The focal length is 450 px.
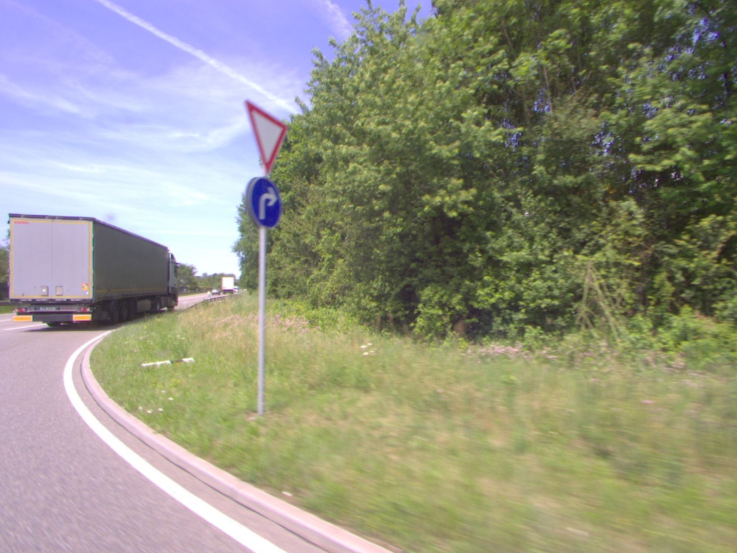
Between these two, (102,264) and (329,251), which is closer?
(102,264)

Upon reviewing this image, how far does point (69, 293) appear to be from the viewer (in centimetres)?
1648

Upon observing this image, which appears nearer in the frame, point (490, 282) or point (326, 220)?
point (490, 282)

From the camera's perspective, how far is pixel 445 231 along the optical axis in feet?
44.5

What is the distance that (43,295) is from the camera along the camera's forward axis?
53.7 ft

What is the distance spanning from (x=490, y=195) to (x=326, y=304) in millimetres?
9339

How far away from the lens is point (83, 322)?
20.1m

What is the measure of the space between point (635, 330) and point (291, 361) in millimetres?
7386

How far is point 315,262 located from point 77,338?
34.5ft

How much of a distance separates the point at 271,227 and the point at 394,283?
7.76 meters

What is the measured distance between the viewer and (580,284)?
11.3 m

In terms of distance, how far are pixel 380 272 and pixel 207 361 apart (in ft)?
19.2

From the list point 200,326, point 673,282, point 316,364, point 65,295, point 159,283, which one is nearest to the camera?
point 316,364

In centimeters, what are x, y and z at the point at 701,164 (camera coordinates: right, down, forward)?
(686, -221, 906)

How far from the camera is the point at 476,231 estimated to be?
12123 mm

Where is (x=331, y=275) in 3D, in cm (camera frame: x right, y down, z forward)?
(-154, -6, 1979)

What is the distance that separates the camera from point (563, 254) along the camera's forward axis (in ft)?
34.1

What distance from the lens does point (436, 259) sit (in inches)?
486

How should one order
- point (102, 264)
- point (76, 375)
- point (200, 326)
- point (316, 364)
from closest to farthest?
point (316, 364) → point (76, 375) → point (200, 326) → point (102, 264)

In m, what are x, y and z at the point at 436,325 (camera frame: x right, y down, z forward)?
(1.78, 1.22, 11.75)

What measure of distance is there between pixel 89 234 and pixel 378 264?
10550mm

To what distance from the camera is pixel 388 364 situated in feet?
26.7

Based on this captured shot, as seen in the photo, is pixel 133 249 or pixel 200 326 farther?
pixel 133 249
